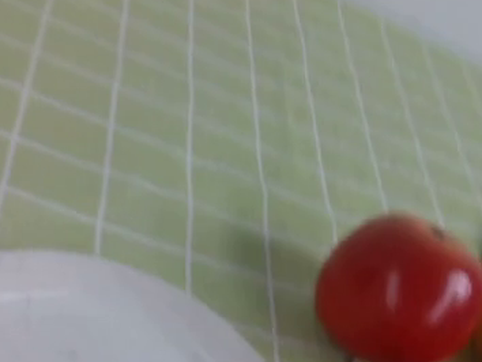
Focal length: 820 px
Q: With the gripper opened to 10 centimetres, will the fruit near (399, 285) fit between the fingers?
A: Yep
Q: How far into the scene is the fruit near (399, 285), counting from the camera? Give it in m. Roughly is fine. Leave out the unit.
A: 0.37
